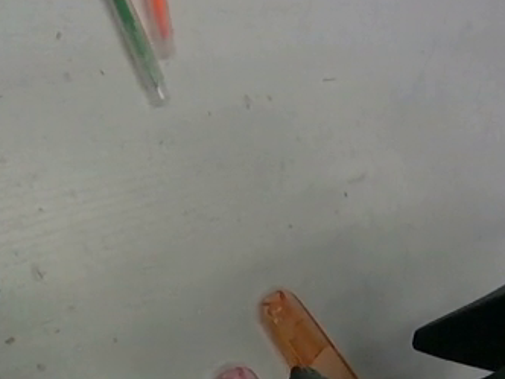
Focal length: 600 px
With col = 1 - int(2 * x / width), which index would the thin green pen at (x=158, y=93) get, column 0 or column 1?
A) column 0 B) column 1
-> B
Which way, left or right, should the robot turn its wrist to bring the thin green pen at (x=158, y=93) to the middle of the picture?
A) right B) left
-> B
